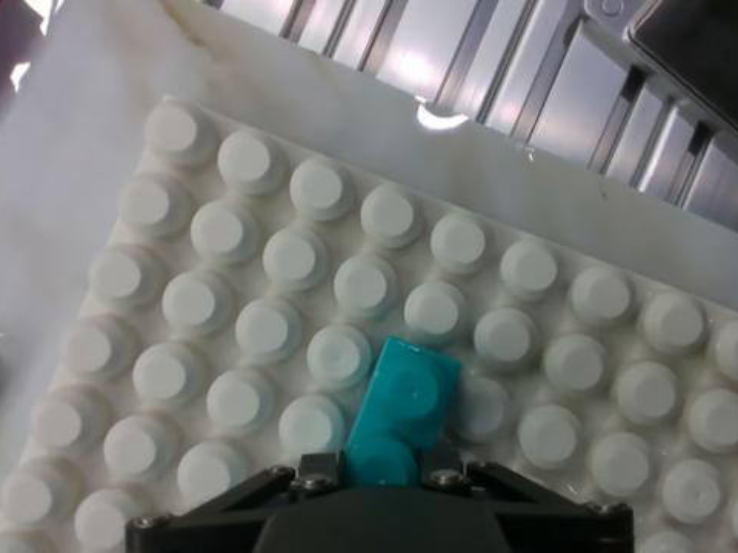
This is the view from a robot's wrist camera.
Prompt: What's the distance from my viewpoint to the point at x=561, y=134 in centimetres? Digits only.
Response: 33.5

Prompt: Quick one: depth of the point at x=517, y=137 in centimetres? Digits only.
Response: 33.5

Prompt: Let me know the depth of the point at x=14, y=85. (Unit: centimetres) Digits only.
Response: 32.8

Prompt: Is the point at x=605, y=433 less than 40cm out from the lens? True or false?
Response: true

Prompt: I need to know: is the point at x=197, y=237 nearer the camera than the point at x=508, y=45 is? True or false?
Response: true

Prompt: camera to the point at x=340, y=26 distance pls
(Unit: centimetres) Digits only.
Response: 33.4

